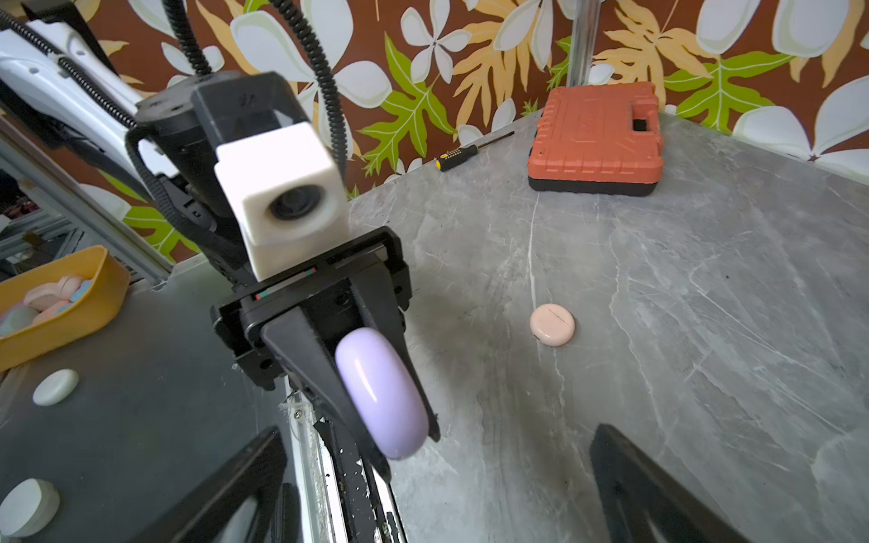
<question>To grasp the lavender case, what opening width is needed? [mm] No need to be exact. Reply in plain English.</question>
<answer>Looks like 23 mm.</answer>
<question>Estimate depth: the yellow bin. [mm] No need to be exact. Reply in plain English.</question>
<answer>Roughly 530 mm.</answer>
<question>Tell me the distance from the camera to the lavender case. [mm] No need to be exact. Reply in plain English.</question>
<answer>111 mm.</answer>
<question>Now find how far the lavender case seen at (380, 390) is from the yellow bin seen at (70, 301). [mm] No need to be exact. Reply in plain English.</question>
<answer>Best guess: 741 mm.</answer>
